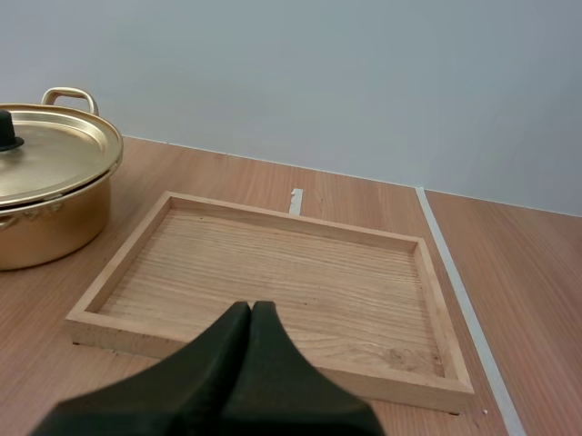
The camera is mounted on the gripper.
When the tray at (118, 272) and the surface at (201, 56) are compared by camera distance, the farther is the surface at (201, 56).
Looking at the surface at (565, 57) and the surface at (90, 252), the one further back is the surface at (565, 57).
The camera depth at the surface at (330, 252) is 33.3 centimetres.
By my estimate, the surface at (406, 421) is 22.1 centimetres from the camera.
The direct distance between the surface at (201, 56) and the tray at (118, 272) works out to 27.5 centimetres.
The camera depth at the surface at (562, 310) is 32.8 centimetres.
The surface at (162, 321) lies at roughly 24.5 centimetres from the camera.
